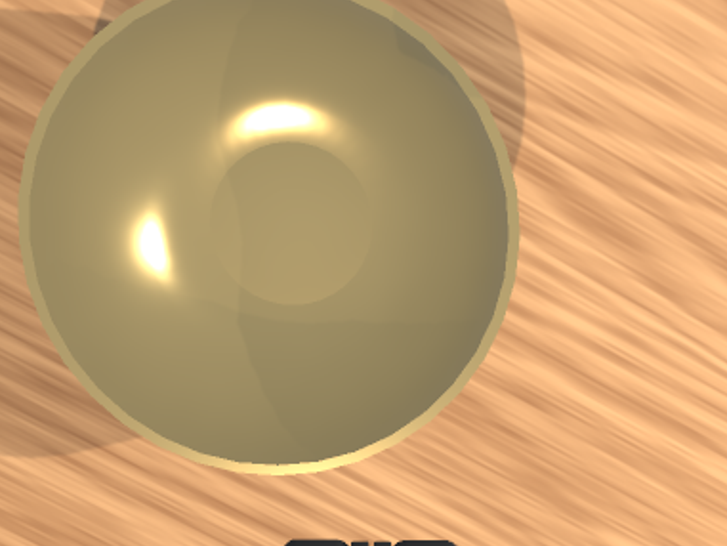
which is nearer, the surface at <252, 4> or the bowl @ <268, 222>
the surface at <252, 4>
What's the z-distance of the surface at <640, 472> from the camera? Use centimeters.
27.9 centimeters
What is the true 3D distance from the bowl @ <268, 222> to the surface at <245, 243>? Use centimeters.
1.0 centimeters
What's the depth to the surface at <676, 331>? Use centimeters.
27.2 centimeters
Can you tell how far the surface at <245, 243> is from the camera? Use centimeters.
27.0 centimeters
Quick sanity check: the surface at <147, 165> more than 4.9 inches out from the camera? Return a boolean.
true
